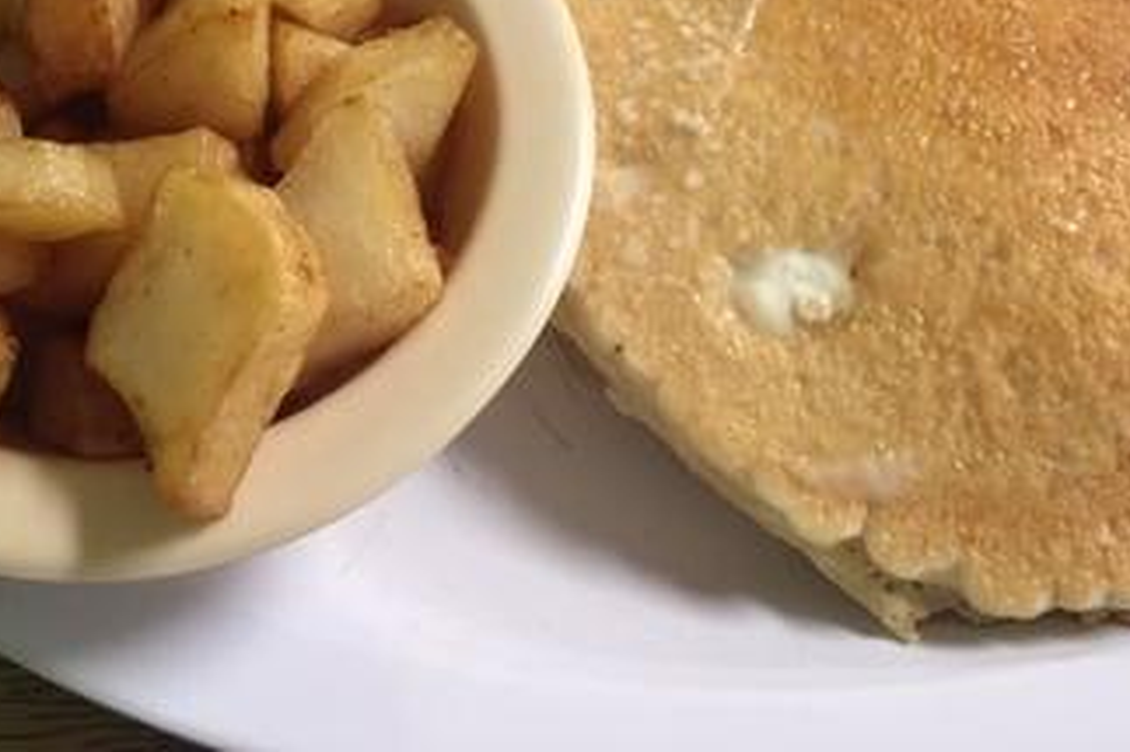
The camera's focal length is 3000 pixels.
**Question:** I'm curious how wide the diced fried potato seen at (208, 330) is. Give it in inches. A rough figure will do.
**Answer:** 1 inch

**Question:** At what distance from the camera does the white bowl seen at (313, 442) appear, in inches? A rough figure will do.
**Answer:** 15 inches

